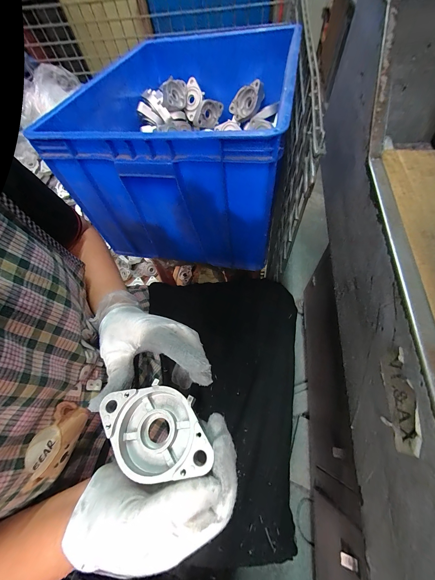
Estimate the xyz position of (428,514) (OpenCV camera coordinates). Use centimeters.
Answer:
(14.3, 15.2, 15.3)

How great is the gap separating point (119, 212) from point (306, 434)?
932mm

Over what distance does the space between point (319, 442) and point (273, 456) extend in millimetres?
364

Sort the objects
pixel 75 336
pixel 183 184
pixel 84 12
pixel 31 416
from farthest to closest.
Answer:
pixel 84 12, pixel 183 184, pixel 75 336, pixel 31 416

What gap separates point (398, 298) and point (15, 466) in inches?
13.97

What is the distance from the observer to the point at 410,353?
18.4 centimetres

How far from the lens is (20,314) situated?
0.189 m

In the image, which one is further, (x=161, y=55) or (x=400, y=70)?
(x=161, y=55)

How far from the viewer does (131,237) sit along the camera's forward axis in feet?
1.702

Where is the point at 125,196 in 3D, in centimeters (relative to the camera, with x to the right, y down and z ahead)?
(-16.9, -17.3, 41.5)

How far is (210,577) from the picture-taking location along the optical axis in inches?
21.51

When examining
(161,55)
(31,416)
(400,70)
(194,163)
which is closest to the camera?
(31,416)

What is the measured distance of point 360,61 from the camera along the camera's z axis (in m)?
0.363

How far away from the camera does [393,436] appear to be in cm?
19.6

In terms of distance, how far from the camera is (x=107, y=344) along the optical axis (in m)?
0.241

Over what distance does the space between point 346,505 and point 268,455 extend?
0.825 ft

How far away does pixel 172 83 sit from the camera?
1.953 ft

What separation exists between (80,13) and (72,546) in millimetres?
1455

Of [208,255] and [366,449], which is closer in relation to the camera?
[366,449]

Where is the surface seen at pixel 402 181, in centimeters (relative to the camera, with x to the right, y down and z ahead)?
(24.7, -14.6, 30.3)

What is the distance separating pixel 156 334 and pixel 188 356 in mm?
44

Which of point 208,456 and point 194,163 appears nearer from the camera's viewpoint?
point 208,456

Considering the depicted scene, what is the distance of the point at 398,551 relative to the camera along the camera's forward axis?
17.7 cm
